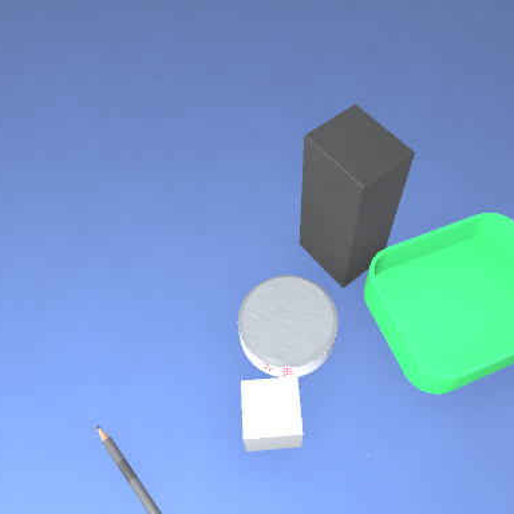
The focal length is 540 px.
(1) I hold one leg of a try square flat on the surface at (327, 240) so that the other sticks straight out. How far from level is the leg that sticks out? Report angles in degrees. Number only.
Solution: 0
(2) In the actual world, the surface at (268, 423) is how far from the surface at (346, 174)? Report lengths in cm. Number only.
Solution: 19.1
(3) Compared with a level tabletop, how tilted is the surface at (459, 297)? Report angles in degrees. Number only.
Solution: 0
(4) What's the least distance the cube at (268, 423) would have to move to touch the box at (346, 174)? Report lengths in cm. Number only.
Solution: 10.8
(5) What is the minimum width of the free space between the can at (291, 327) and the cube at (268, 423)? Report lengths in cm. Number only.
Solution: 1.2
